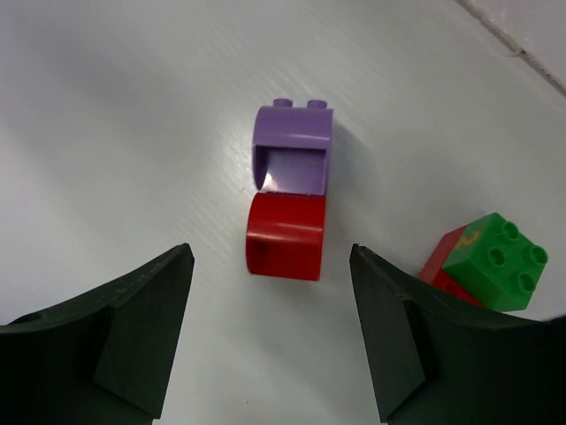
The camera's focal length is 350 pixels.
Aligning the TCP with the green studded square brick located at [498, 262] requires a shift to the right.
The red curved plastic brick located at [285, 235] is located 1.1 cm from the end effector's fingertips.
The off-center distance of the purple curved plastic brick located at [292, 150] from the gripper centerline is 1.0 cm to the right.
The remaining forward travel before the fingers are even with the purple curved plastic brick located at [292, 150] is 4.1 cm.
